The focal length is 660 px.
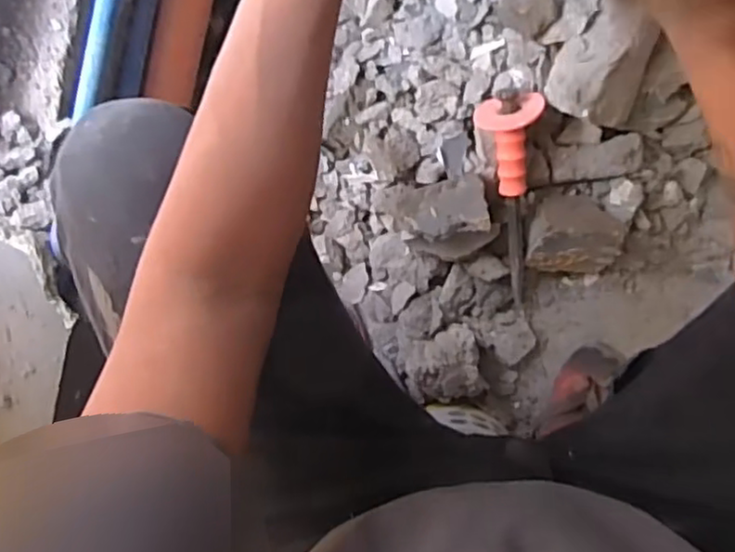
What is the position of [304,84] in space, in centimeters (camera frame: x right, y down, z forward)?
(-3.5, -10.7, 36.6)

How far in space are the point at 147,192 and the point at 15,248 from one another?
0.262 meters

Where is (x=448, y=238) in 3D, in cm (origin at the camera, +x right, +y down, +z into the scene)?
(9.1, -4.2, 73.5)

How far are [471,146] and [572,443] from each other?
0.374 meters

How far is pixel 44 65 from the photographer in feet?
1.984

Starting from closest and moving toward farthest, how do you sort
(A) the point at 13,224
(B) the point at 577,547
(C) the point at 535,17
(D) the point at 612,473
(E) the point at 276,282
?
(B) the point at 577,547 → (E) the point at 276,282 → (D) the point at 612,473 → (A) the point at 13,224 → (C) the point at 535,17

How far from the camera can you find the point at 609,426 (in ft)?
1.595

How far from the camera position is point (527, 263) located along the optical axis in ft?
2.538

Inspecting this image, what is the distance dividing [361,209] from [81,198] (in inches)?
17.60

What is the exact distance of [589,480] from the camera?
499 mm

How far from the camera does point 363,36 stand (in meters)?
0.747

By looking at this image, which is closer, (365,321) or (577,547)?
(577,547)

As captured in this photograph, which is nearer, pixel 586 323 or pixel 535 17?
pixel 535 17

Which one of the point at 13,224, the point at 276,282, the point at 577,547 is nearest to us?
the point at 577,547

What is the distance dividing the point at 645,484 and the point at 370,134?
1.509 ft

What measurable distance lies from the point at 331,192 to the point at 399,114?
0.123 m

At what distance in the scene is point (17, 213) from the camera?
0.597 metres

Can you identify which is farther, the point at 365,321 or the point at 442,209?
the point at 365,321

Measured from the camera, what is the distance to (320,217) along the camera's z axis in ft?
2.634

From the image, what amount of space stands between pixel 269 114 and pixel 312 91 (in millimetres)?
34

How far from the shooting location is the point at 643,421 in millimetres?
475

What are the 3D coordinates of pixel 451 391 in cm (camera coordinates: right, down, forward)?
(9.8, 13.5, 76.8)

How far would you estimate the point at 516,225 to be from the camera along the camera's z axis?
29.75 inches
